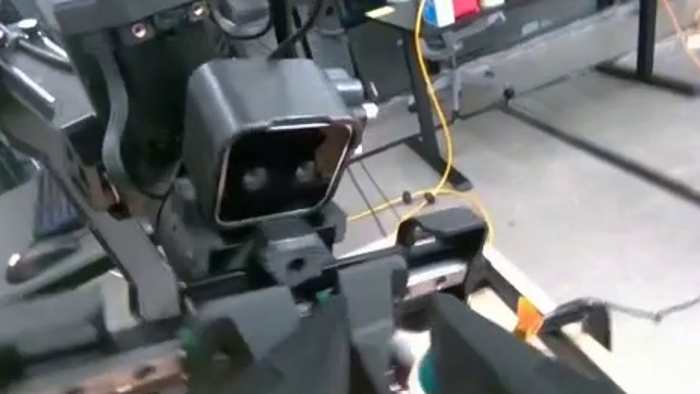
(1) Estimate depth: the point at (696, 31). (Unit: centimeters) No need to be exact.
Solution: Around 335 cm.
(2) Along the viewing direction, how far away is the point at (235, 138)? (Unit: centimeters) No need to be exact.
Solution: Around 15 cm.
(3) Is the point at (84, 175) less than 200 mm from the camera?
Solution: No.
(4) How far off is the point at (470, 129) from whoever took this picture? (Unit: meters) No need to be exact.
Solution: Around 3.05 m.
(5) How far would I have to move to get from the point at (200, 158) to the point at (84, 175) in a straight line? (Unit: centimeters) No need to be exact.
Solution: Around 11 cm.
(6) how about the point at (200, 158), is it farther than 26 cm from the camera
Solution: No.
